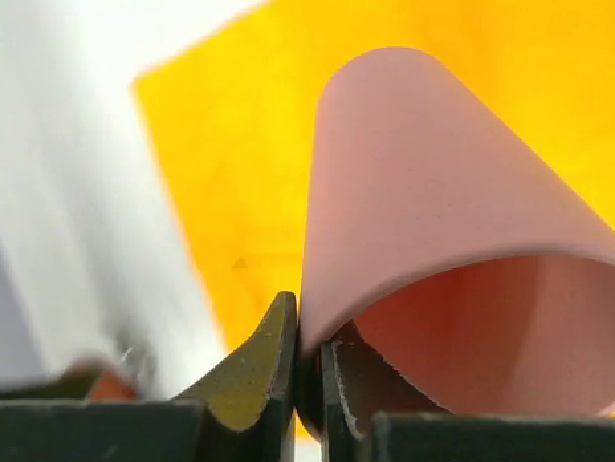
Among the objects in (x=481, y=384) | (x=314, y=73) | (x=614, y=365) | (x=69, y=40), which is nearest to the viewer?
(x=614, y=365)

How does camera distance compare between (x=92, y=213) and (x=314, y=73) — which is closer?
(x=314, y=73)

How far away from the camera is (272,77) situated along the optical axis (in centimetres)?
42.5

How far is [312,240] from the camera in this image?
141mm

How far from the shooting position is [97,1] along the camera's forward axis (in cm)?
50.6

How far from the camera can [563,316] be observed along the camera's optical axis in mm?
152

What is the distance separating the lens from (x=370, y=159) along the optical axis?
141 millimetres

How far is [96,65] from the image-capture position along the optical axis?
0.531 meters

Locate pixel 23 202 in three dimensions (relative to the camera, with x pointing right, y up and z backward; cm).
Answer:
(-36.1, 3.6, -66.6)

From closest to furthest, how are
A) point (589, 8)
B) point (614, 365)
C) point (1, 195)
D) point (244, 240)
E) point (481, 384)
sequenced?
point (614, 365) → point (481, 384) → point (589, 8) → point (244, 240) → point (1, 195)

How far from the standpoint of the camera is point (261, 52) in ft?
1.392

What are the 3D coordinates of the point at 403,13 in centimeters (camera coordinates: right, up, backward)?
(6.7, 15.0, -35.7)

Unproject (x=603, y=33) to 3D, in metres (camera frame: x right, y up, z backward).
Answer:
(0.175, 0.116, -0.298)

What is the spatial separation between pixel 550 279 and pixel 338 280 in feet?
0.276

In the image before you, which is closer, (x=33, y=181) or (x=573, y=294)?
(x=573, y=294)

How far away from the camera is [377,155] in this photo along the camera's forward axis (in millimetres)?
141

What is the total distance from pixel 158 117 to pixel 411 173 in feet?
1.388

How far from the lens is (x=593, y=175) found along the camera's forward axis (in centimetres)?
32.0

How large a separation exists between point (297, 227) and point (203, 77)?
0.517ft

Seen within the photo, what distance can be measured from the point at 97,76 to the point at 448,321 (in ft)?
1.575

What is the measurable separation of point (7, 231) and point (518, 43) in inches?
26.37

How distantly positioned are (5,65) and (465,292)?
628mm

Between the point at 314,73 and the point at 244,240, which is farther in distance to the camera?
the point at 244,240
